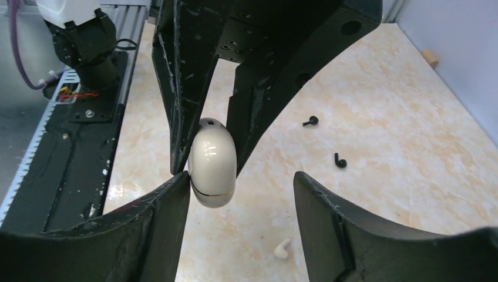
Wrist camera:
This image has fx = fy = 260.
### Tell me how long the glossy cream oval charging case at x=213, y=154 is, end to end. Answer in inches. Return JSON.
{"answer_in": 2}

